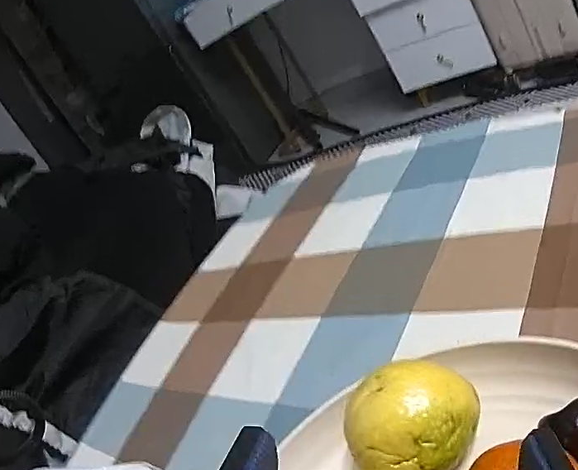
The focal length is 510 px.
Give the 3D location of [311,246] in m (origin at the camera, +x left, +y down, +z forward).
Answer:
(-0.018, 0.009, 0.410)

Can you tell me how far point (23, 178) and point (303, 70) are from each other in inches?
79.00

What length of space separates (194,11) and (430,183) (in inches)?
77.13

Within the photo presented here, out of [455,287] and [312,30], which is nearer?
[455,287]

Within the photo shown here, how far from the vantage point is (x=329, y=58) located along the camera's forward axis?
2.54 m

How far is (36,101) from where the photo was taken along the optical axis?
266.1 cm

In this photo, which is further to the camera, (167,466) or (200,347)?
(200,347)

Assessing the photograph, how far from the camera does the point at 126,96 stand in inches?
92.69

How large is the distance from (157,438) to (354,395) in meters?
0.20

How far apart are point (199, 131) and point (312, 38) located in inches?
30.33

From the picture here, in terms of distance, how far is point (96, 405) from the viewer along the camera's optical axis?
2.081 ft

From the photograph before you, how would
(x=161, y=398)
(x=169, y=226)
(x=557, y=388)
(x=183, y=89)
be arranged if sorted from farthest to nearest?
(x=183, y=89)
(x=169, y=226)
(x=161, y=398)
(x=557, y=388)

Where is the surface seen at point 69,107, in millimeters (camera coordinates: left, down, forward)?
(1262, -741, 2628)

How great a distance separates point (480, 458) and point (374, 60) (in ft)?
8.30

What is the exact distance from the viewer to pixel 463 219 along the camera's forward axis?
323 mm

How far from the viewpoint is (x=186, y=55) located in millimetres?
2142

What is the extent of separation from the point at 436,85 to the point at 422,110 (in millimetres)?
122

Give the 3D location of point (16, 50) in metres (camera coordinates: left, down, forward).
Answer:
(1.599, -1.094, 2.483)

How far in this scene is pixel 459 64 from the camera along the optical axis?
181.4 cm

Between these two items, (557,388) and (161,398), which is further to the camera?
(161,398)

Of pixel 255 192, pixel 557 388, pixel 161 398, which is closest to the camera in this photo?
pixel 557 388

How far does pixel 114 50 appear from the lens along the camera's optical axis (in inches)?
86.80

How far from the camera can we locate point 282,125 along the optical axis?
2.50m
